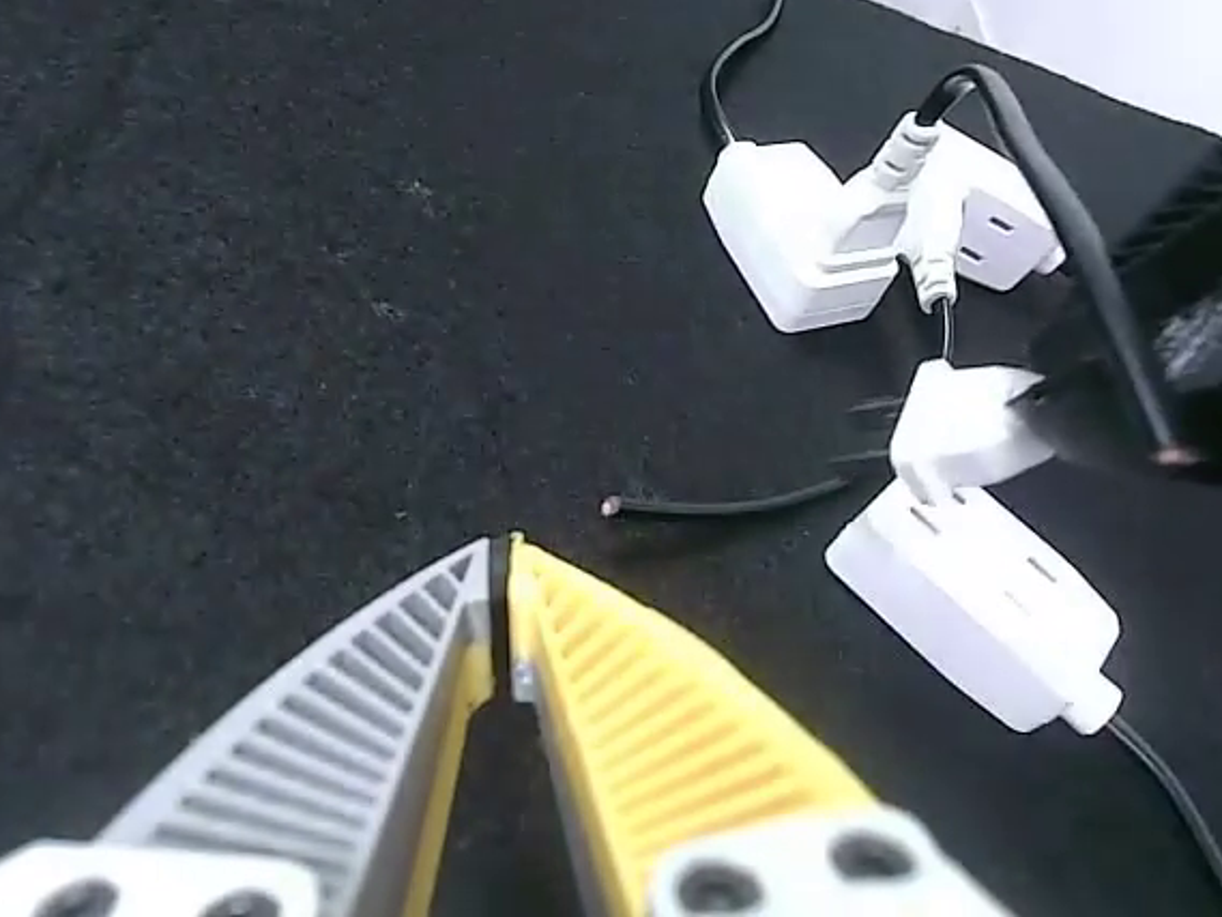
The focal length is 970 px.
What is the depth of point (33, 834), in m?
0.13
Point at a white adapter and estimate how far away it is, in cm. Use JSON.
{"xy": [967, 585], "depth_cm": 18.2}
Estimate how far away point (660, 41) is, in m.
0.30
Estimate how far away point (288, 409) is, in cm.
17.9
